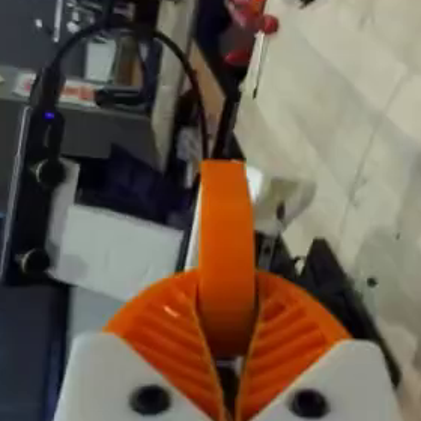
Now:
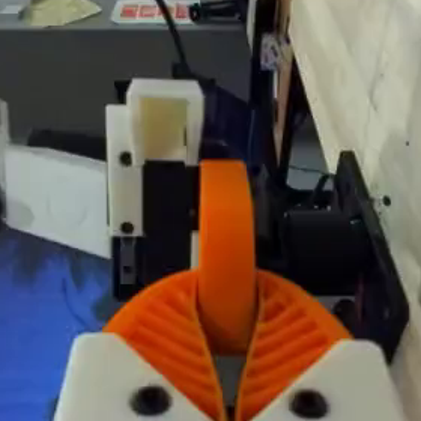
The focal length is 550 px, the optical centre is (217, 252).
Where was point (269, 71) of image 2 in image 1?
[185, 161]
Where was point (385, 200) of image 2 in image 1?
[370, 282]
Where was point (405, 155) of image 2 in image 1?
[394, 246]
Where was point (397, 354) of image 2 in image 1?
hidden
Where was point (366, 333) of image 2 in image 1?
hidden
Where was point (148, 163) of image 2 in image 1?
hidden
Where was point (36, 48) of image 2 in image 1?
out of view
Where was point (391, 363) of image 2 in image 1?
hidden
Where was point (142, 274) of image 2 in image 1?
hidden
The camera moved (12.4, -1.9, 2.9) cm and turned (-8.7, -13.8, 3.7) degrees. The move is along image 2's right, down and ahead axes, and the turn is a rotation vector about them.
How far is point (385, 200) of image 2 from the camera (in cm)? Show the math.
Same point in image 1: (370, 282)
Lens distortion: small
Without the rotation = (370, 282) rotated by (8.7, 13.8, -3.7) degrees = (527, 181)
Disparity in x = 527 - 385 = 142 px
Pixels from centre = 527 - 217 = 310 px
Depth = (focal length · move right - pixels from centre · move ahead) / disparity = (550 · 12.4 - 310 · 2.9) / 142 = (6820 - 899) / 142 = 5921 / 142 = 41.7 cm
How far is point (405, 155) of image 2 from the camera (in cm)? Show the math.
Same point in image 1: (394, 246)
Lens distortion: small
Without the rotation = (394, 246) rotated by (8.7, 13.8, -3.7) degrees = (557, 138)
Disparity in x = 557 - 405 = 152 px
Pixels from centre = 557 - 217 = 340 px
Depth = (focal length · move right - pixels from centre · move ahead) / disparity = (550 · 12.4 - 340 · 2.9) / 152 = (6820 - 986) / 152 = 5834 / 152 = 38.4 cm
